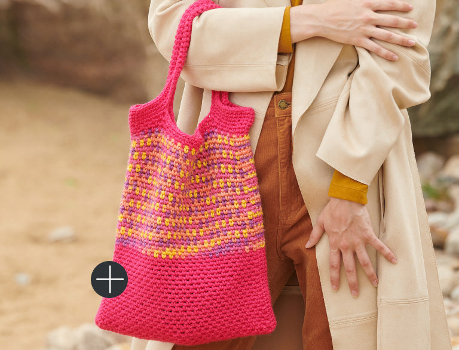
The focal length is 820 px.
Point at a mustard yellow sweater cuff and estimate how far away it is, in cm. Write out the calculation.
Position in the image: (285, 34)
Endpoints: (284, 52), (287, 6)
Size in pixels = sqrt((287 - 284)**2 + (52 - 6)**2) = 46 px
Real size ~ 7.4 cm
Distance from the camera = focal length * real size / size in pixels = 820 * 7.4 / 46 = 131.9 cm
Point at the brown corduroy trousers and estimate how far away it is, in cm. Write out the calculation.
Position in the image: (285, 246)
Endpoints: (278, 94), (288, 349)
Size in pixels = sqrt((288 - 278)**2 + (349 - 94)**2) = 255 px
Real size ~ 42.2 cm
Distance from the camera = focal length * real size / size in pixels = 820 * 42.2 / 255 = 135.7 cm
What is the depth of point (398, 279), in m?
1.32
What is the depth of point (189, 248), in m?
1.32
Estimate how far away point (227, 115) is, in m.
1.34
